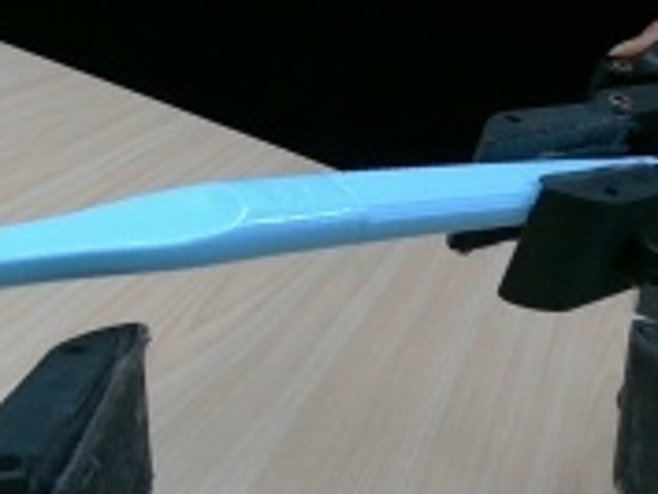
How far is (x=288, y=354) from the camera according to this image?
365mm

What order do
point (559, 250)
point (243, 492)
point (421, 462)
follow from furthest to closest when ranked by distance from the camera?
point (421, 462) → point (243, 492) → point (559, 250)

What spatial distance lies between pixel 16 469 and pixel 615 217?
10.3 centimetres

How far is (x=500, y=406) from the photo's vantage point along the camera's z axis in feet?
1.221

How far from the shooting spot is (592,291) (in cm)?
14.4

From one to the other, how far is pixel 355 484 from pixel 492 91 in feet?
2.246

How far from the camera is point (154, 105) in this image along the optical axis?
581mm

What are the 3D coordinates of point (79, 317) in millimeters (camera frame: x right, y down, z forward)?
(-109, 31, 350)

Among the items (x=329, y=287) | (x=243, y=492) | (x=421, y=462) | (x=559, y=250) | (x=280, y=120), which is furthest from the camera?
(x=280, y=120)

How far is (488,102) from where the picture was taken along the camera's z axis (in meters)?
0.916

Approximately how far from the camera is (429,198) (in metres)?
0.130

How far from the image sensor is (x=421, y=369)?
0.382 m

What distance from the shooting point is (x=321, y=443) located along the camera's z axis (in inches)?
12.54

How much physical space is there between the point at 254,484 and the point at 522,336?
200mm

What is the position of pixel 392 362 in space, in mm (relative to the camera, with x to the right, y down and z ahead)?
(30, 55, 382)

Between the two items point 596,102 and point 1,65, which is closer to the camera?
point 596,102

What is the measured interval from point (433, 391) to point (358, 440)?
5.7 centimetres

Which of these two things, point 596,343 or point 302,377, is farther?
point 596,343

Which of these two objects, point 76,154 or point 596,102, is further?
point 76,154

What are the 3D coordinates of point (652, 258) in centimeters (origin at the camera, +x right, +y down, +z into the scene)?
(5.7, 0.2, 14.3)

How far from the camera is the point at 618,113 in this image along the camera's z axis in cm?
17.3

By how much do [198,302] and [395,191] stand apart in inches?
10.57

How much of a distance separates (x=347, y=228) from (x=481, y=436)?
0.826ft
